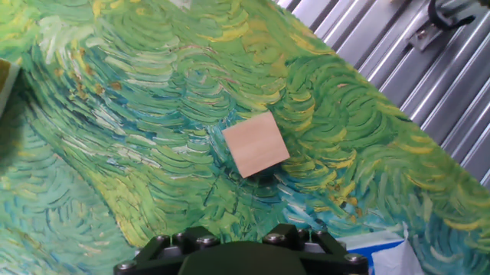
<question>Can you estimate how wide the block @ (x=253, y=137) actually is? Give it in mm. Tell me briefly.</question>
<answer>From the image, the width of the block @ (x=253, y=137) is estimated at 60 mm.</answer>
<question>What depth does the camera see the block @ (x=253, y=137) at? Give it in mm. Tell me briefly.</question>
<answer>Along the camera's viewing axis, the block @ (x=253, y=137) is 396 mm out.</answer>
